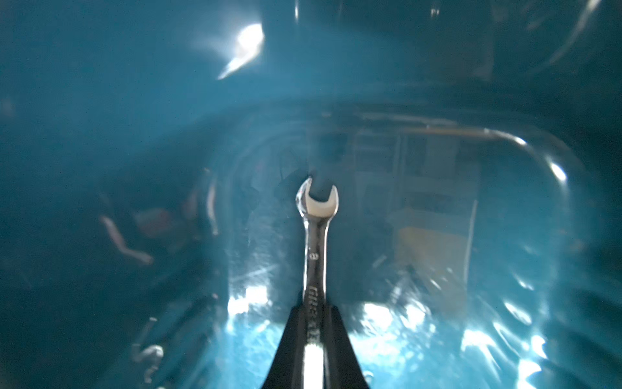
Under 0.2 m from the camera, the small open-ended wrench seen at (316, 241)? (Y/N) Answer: Y.
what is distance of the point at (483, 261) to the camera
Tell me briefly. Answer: Approximately 0.085 m.
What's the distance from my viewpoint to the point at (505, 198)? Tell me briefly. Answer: Looks like 0.079 m.
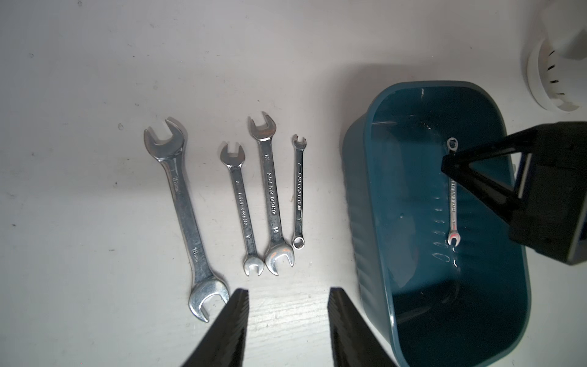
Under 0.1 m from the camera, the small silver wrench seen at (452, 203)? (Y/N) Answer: N.
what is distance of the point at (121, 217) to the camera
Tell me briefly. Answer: Approximately 0.179 m.
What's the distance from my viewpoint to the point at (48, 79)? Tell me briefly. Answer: Looks like 0.173 m.
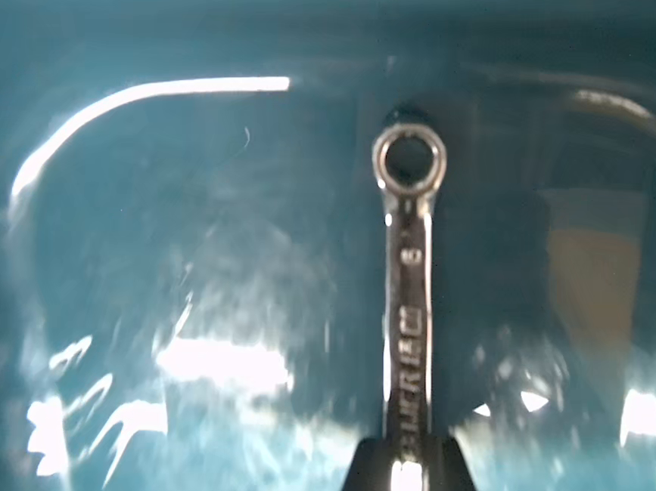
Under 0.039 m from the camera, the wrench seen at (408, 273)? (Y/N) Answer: N.
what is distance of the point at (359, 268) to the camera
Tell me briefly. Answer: Approximately 0.091 m.
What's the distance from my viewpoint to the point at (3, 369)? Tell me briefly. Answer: Looks like 0.103 m.
